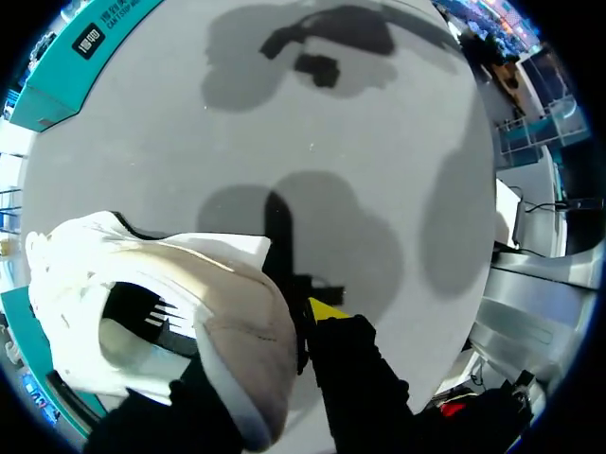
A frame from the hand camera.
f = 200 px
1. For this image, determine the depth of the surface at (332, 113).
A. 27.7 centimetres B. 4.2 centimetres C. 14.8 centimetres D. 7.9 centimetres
C
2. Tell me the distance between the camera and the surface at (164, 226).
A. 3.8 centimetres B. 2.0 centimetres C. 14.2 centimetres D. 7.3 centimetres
C
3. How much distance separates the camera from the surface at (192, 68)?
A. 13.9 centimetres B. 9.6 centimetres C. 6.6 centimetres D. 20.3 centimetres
A
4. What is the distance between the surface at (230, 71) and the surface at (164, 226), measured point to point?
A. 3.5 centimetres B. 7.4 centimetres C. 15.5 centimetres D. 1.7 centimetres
C
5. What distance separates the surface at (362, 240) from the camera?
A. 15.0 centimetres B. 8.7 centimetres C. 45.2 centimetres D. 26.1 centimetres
A
